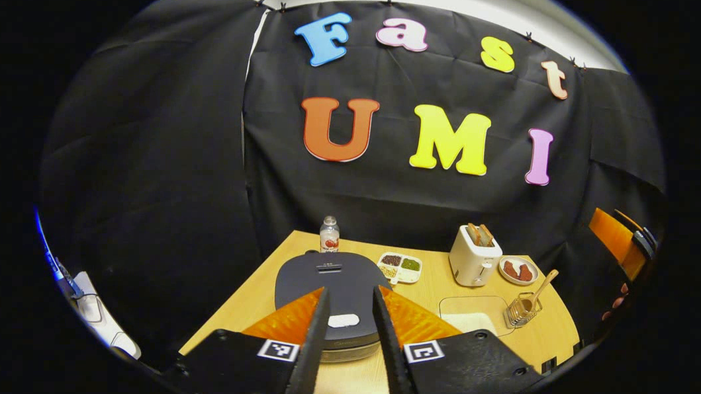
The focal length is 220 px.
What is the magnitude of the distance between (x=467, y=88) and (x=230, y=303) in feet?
3.82

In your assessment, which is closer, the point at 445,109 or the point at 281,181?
the point at 445,109

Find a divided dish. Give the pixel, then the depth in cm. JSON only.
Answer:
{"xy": [400, 267], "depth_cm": 64.2}

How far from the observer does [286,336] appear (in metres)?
0.07

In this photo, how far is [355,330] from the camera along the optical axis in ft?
0.76

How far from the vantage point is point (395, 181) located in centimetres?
81.7

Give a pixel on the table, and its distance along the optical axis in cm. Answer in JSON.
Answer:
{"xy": [255, 302], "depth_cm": 44.8}

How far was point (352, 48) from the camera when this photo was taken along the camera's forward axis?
2.214 ft

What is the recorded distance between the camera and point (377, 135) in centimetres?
78.9

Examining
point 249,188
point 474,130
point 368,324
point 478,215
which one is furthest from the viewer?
point 249,188

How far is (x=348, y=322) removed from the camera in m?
0.24

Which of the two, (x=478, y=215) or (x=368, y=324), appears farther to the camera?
(x=478, y=215)

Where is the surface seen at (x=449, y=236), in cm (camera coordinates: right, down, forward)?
(42.4, 19.6, 82.5)

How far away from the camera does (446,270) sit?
0.64 metres

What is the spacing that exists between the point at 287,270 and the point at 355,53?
0.90 m

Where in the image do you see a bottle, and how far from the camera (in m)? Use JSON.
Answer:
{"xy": [329, 235], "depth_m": 0.606}

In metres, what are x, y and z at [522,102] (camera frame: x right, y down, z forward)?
(0.761, -0.491, 0.611)

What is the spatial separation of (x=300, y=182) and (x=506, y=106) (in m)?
0.98

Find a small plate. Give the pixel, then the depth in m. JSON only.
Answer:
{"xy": [518, 270], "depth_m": 0.549}

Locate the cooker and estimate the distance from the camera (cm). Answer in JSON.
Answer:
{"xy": [328, 282], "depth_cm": 33.3}

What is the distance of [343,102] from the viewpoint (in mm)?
761

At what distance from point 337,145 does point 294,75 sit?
0.41 m

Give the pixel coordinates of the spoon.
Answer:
(544,285)
